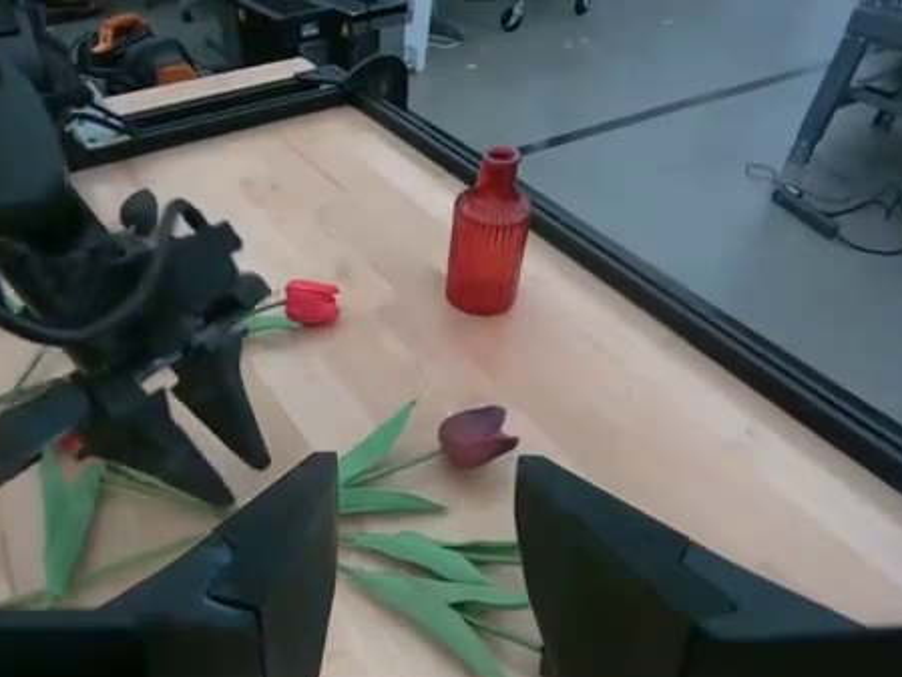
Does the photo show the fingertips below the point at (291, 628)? No.
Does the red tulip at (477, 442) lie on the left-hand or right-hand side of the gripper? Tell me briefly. Right, no doubt.
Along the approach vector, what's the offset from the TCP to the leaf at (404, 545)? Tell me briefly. Roughly 21.6 cm.
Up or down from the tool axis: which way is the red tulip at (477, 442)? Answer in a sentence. You'd move down.
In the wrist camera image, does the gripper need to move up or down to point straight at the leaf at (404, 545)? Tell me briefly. Down in the wrist-cam view.
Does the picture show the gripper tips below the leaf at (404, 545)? No.
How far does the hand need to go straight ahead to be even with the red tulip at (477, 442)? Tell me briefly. Around 25.8 cm forward.
